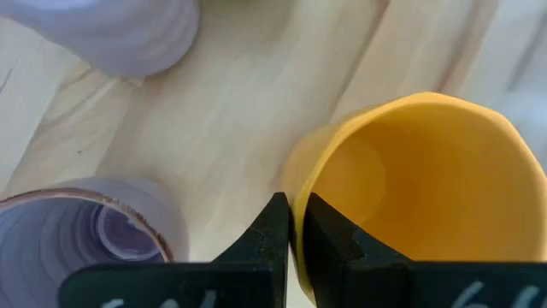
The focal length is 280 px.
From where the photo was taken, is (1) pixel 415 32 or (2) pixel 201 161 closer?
(2) pixel 201 161

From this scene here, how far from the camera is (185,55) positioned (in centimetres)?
20.3

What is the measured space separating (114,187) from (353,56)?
0.652 feet

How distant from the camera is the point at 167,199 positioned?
0.680ft

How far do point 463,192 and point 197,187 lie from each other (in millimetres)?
168

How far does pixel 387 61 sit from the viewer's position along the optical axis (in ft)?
0.768

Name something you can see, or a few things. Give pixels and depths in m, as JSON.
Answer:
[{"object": "orange-yellow mug", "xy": [410, 188], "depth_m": 0.152}]

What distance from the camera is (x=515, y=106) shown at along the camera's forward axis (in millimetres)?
261

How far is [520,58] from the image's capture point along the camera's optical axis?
0.259m

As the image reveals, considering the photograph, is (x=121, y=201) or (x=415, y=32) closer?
(x=121, y=201)

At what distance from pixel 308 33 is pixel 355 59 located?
4.5 cm

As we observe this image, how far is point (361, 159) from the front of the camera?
163 mm

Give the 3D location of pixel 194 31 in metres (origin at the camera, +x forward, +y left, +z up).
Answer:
(0.183, 0.051, 0.083)

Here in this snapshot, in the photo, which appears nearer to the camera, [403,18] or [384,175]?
[384,175]

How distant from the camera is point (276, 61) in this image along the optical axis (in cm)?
21.6

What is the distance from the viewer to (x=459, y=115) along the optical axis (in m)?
0.102

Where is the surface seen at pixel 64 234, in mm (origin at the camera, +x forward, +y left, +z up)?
(165, 125, -47)

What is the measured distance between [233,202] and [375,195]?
106 millimetres
